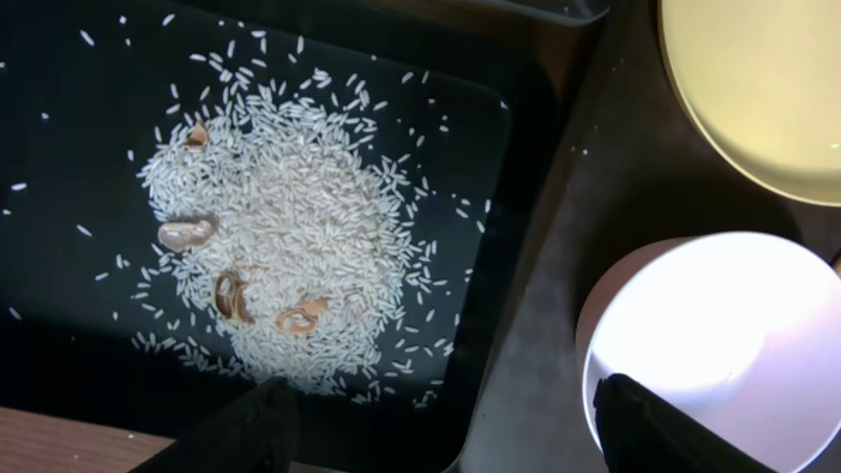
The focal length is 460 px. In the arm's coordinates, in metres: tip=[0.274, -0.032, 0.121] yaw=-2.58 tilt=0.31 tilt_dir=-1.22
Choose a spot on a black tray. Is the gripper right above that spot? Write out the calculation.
Black tray: pixel (71, 372)
Going straight down, the gripper lands at: (424, 267)
Offset right in the picture ≈ -0.163 m
Offset up in the picture ≈ -0.046 m
Picture right, in the arm's axes = (cos(yaw), sin(yaw)) = (cos(-2.58), sin(-2.58)) = (-0.846, -0.533)
Picture up, in the arm's axes = (-sin(yaw), cos(yaw)) = (0.533, -0.846)
Move = offset right × picture right + offset up × picture up = -0.163 × (-0.846, -0.533) + (-0.046) × (0.533, -0.846) = (0.113, 0.126) m
Goal = tip + move = (0.274, -0.032) + (0.113, 0.126) = (0.387, 0.094) m
Distance to move = √(0.113² + 0.126²) = 0.169 m
Lined up (within 0.02 m)? 0.169 ≥ 0.02, so no
